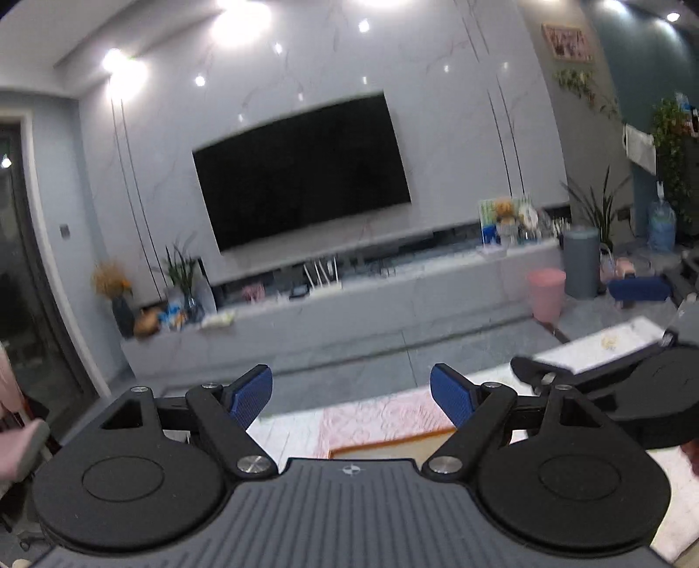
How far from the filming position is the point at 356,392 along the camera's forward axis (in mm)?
1384

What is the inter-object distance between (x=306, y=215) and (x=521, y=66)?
1.726 meters

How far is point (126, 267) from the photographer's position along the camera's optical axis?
2.008m

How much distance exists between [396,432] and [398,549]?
0.578 m

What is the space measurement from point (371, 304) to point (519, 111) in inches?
60.86

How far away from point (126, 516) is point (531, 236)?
2.111 m

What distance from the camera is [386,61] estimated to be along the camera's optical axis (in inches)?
61.51

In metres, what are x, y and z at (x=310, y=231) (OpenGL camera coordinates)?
(-0.238, 0.363, -1.910)

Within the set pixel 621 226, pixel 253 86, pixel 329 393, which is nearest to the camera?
pixel 329 393

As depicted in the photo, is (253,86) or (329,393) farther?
(253,86)

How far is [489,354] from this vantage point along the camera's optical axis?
1375mm

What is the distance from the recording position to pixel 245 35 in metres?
1.501

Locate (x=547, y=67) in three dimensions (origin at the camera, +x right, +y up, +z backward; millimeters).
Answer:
(1331, 1523, -1506)

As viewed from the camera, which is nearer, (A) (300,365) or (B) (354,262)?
(A) (300,365)

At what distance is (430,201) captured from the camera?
1.840 m

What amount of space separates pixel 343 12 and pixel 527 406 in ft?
7.287

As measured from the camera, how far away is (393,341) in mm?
1729

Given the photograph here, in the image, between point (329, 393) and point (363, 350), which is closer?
point (329, 393)

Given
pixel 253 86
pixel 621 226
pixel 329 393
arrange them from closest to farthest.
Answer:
pixel 329 393
pixel 253 86
pixel 621 226

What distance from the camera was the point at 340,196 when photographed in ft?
5.715

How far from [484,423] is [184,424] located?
3.48 inches

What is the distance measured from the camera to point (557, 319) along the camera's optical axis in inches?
56.84

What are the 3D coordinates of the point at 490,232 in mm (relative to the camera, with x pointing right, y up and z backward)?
(860, 369, -1851)
